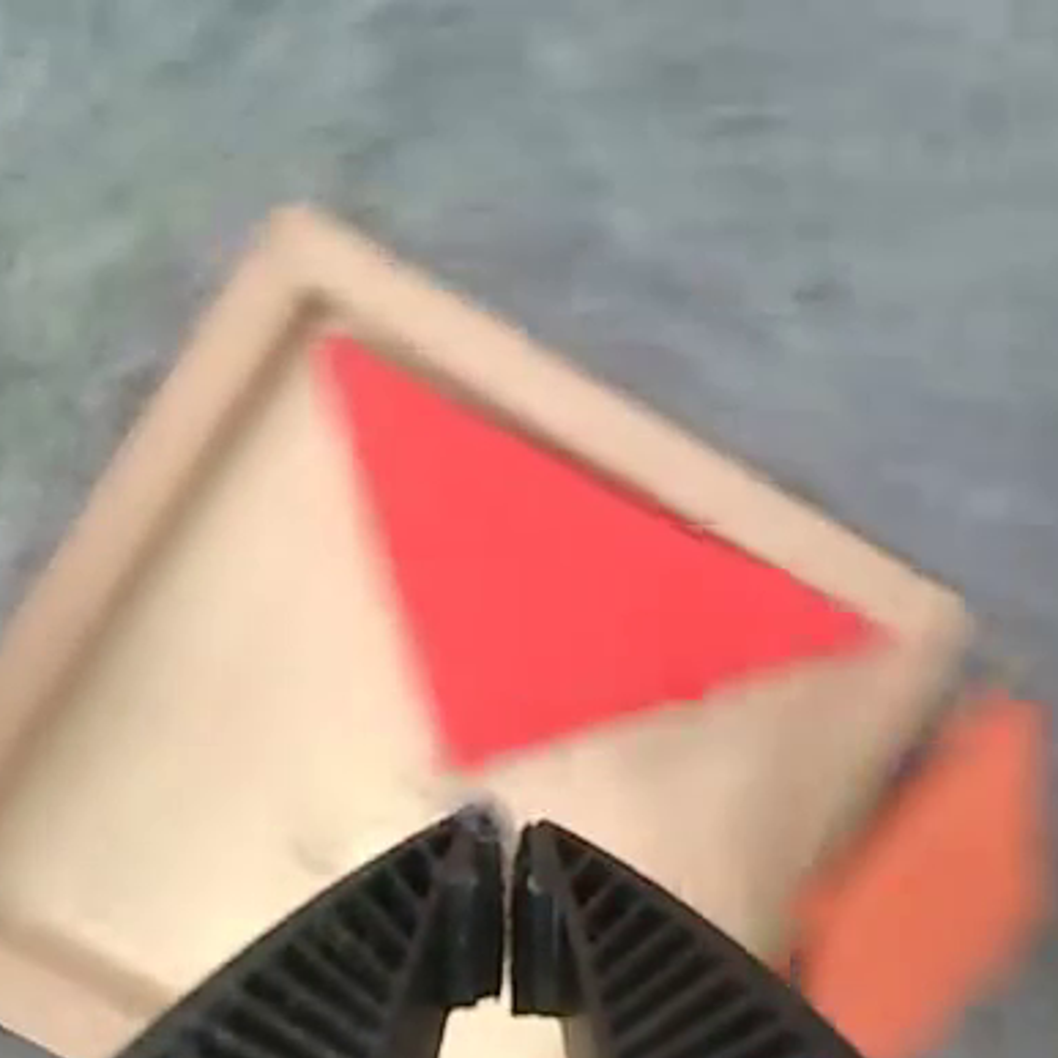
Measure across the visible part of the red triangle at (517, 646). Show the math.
True size ≈ 4.7 cm
Edges: (457, 760), (604, 482)
Size in the image = sqrt((604 - 457)^2 + (760 - 482)^2) = 314 px
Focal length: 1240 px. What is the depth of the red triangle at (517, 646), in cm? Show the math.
Depth = focal length * true size / size in the image = 1240 * 4.7 / 314 = 18.6 cm
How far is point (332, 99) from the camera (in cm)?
19.7
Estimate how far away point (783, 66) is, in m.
0.202
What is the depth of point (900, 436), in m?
0.200
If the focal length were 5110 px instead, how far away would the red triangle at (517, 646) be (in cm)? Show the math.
Depth = focal length * true size / size in the image = 5110 * 4.7 / 314 = 76.5 cm
